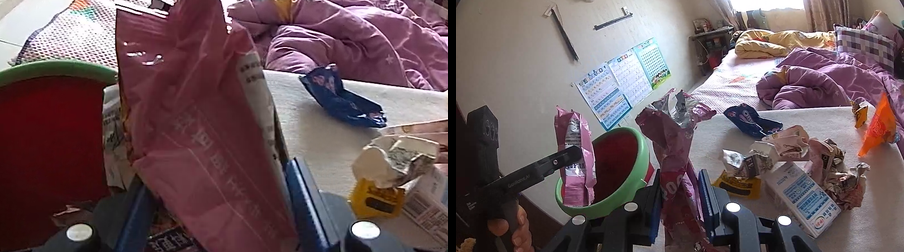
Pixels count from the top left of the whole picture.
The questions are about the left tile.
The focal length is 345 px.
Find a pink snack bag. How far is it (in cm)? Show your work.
Position in the image: (205, 154)
Endpoints: (156, 195), (280, 154)
Apparent span = √((280 − 156)² + (195 − 154)²) = 131 px
True span ≈ 4.0 cm
Distance from the camera = focal length × true span ÷ apparent span = 345 × 4.0 ÷ 131 = 10.5 cm
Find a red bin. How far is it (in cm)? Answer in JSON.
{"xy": [4, 177], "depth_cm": 27.2}
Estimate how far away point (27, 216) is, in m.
0.302
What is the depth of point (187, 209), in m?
0.097
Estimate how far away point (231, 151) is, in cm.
10.4
